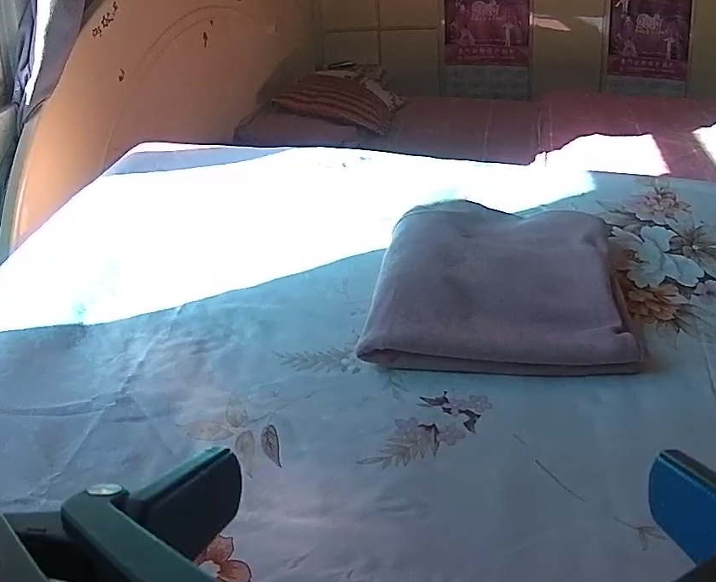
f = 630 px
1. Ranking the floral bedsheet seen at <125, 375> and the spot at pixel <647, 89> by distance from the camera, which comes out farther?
The more distant is the spot at pixel <647, 89>.
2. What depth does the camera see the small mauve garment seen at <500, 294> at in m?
Maybe 0.55 m.
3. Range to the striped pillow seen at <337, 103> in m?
1.98 m from the camera.
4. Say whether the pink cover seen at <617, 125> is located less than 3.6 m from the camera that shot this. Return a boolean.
true
